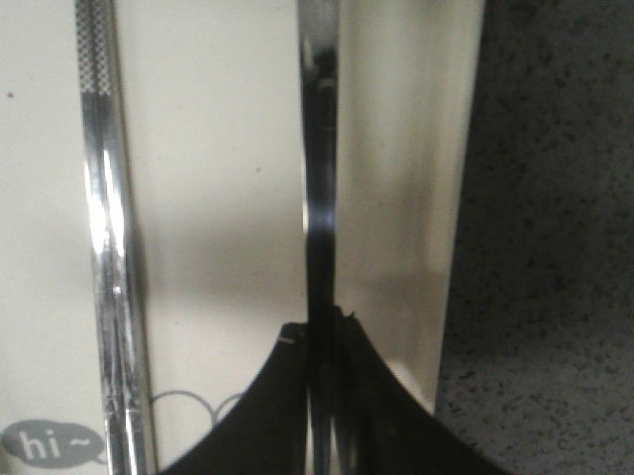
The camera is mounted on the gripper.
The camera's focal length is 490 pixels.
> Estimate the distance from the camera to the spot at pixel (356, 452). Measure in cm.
The spot at pixel (356, 452) is at a depth of 6.4 centimeters.
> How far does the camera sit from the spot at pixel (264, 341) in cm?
In this image, the depth of the spot at pixel (264, 341) is roughly 14.3 centimeters.
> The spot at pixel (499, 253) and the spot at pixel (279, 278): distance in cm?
The segment joining the spot at pixel (499, 253) and the spot at pixel (279, 278) has a length of 6.2 centimeters.
